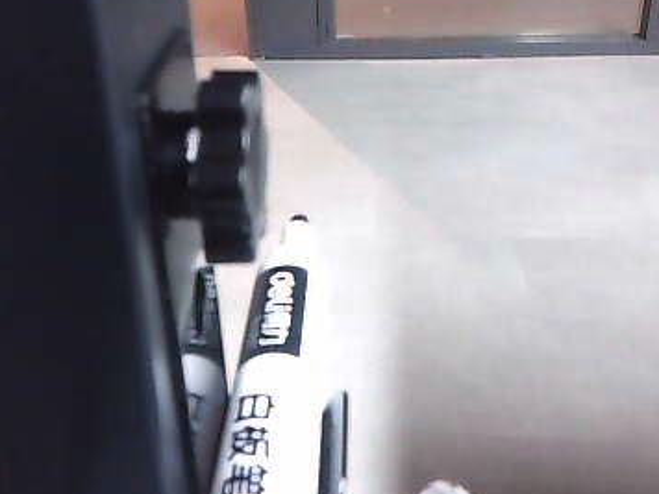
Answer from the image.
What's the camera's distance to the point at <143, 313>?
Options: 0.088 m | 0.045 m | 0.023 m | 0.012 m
0.088 m
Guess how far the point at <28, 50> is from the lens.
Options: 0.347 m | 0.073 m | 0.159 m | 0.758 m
0.073 m
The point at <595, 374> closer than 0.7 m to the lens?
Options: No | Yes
No
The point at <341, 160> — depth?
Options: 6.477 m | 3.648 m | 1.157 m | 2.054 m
2.054 m
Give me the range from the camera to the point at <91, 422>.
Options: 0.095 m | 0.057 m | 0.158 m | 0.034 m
0.095 m
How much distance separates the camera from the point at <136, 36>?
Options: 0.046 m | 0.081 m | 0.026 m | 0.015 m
0.081 m
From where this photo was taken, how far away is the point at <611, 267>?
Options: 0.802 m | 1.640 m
1.640 m
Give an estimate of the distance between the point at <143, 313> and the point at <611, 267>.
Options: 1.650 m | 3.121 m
1.650 m
